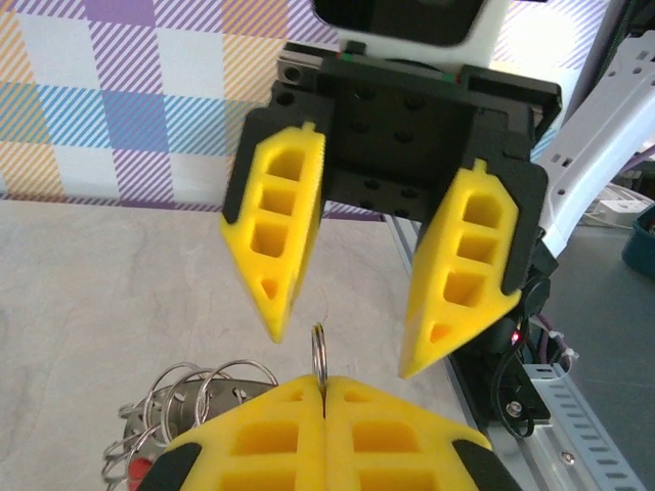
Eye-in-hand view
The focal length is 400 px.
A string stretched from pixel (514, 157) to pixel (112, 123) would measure 0.634 meters.
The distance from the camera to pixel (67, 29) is 0.537 meters.
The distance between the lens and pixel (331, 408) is 0.074 meters.
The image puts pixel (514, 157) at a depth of 0.118 meters.
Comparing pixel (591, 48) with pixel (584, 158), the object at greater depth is pixel (591, 48).
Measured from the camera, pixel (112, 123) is 0.604 meters away.
